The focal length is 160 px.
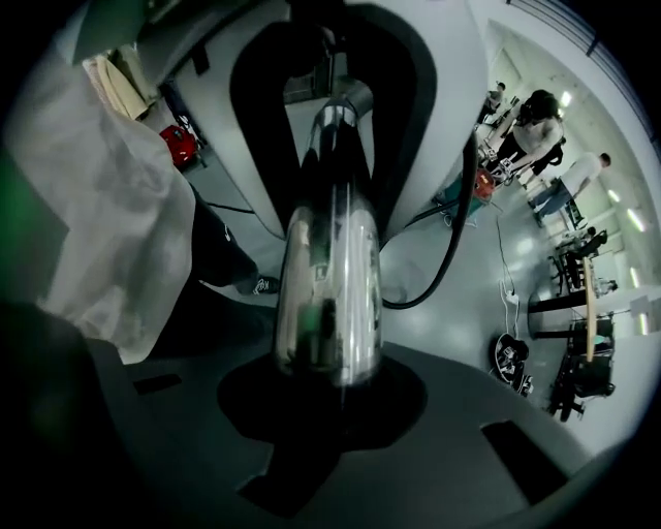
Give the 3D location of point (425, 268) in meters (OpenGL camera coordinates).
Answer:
(0.715, -0.068, -1.012)

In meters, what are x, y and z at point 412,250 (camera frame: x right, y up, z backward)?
(0.632, 0.059, -1.048)

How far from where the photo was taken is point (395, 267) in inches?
39.54

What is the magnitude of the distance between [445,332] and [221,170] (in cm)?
230.1

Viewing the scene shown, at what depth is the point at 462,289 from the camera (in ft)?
3.19

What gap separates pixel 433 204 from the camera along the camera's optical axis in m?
1.18

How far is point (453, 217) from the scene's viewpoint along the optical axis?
3.558 ft

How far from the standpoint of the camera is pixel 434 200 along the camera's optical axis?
116.0 centimetres

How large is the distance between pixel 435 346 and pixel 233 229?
1.66 meters

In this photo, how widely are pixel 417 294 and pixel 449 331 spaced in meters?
0.38

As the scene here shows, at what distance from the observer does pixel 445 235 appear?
1.10 metres

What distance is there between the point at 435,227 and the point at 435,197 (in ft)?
0.88

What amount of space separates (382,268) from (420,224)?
20.46 inches

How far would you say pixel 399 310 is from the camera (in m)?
0.92

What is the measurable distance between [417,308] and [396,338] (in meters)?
0.25

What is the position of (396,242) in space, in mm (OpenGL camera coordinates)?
(506, 118, -1062)

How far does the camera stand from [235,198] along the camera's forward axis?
112.0 cm

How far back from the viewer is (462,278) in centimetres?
99.9
